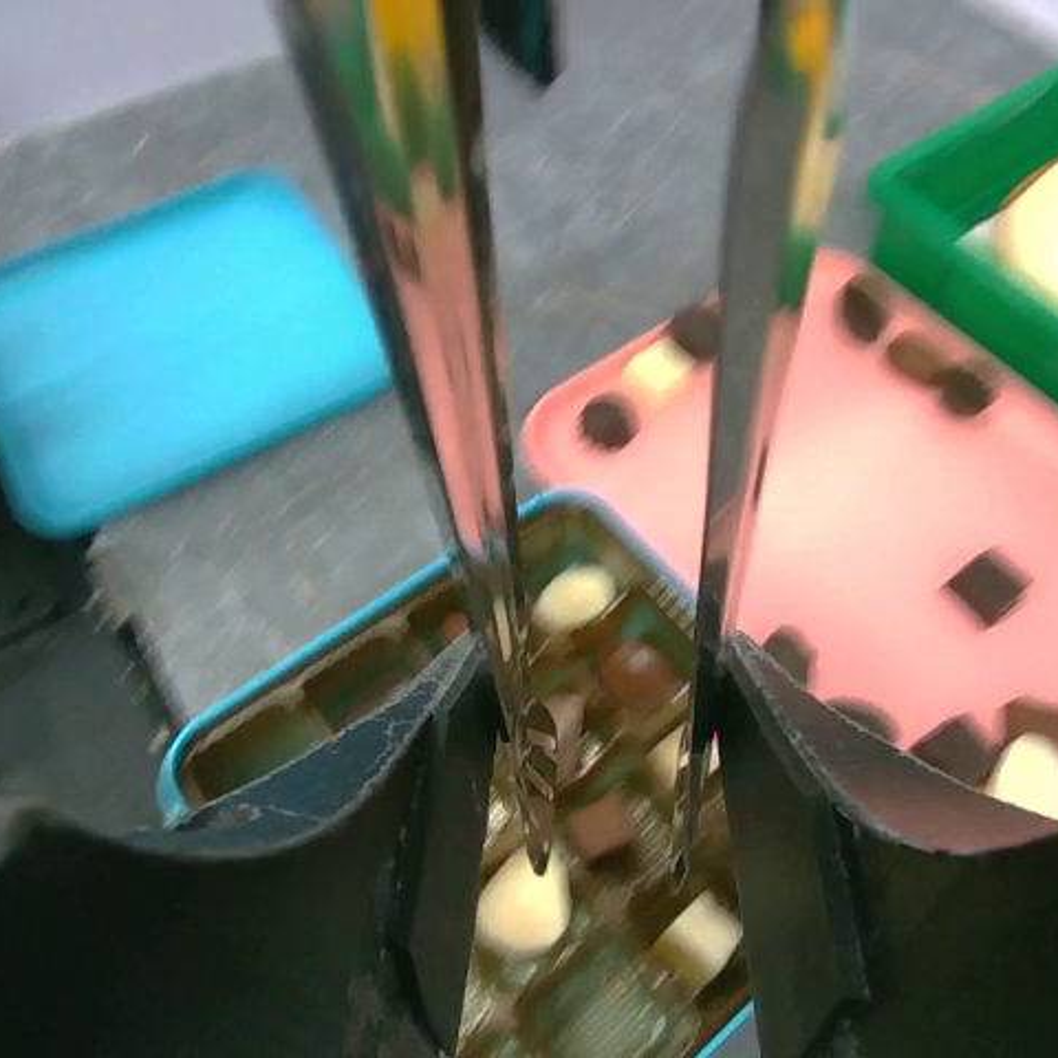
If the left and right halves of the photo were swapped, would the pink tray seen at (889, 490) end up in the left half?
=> Yes.
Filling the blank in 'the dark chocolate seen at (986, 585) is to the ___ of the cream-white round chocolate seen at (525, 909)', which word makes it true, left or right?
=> Right.
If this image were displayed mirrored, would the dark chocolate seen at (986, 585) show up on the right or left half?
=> Left.
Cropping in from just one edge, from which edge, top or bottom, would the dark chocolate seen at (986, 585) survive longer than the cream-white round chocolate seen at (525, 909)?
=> Bottom.
